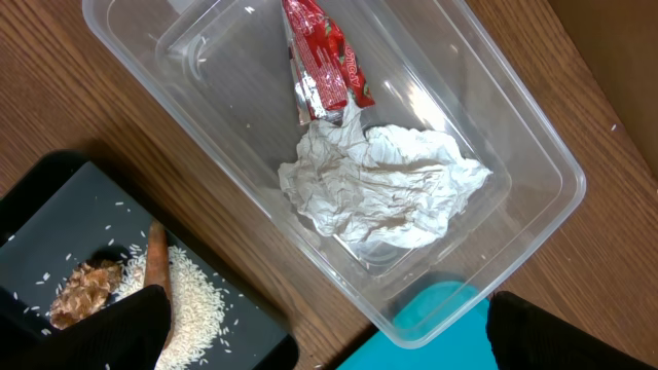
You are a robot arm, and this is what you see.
how far left or right do the fingers have to go to be in line with the red wrapper at (327, 73)
Left by 3 mm
Quick check: fingertips to the red wrapper at (327, 73), along the approach axis, how far?
213 mm
Tell me whether the red wrapper at (327, 73) is above or below the gripper axis in the wrist view, and how far.
Up by 35 mm
